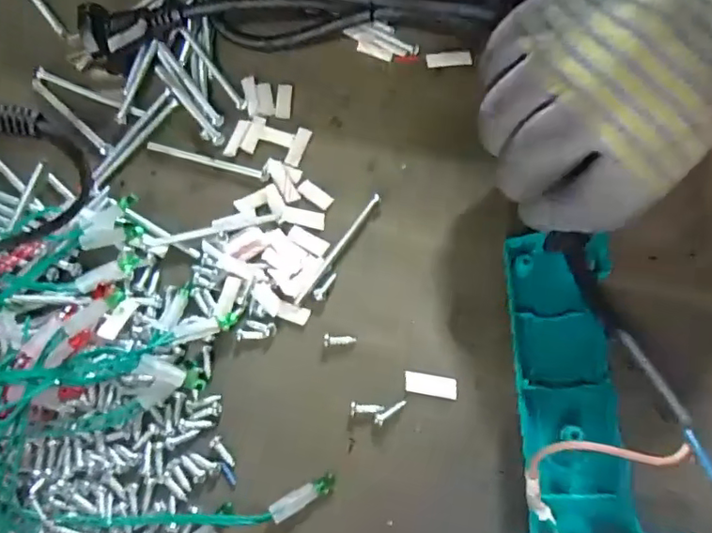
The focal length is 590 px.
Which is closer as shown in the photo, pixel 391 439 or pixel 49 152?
pixel 391 439

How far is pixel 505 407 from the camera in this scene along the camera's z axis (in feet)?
0.746

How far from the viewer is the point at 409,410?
0.230 meters

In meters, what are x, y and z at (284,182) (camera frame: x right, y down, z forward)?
(-0.033, -0.039, 0.271)

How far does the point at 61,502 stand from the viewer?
215mm

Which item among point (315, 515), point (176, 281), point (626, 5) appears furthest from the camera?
point (176, 281)

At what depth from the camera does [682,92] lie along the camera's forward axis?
0.593 feet

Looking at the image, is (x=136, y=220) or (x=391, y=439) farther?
(x=136, y=220)

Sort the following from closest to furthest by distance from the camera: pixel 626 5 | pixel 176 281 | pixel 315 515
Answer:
pixel 626 5 < pixel 315 515 < pixel 176 281

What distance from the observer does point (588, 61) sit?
7.59 inches

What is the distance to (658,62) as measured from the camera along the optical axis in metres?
0.182

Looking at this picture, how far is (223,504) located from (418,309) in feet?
0.349

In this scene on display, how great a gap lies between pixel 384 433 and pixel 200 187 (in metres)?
0.140

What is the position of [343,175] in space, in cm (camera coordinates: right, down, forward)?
(-0.6, -4.3, 27.5)

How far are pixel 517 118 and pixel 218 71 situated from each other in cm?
15.4

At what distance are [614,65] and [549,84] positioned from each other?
22mm

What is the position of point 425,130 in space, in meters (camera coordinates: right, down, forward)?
(0.033, -0.065, 0.281)

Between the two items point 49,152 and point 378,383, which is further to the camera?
point 49,152

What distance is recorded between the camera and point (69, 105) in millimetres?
289

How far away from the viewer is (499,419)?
0.742 ft

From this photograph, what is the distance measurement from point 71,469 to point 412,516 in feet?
0.422

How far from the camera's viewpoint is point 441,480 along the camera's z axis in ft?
0.727
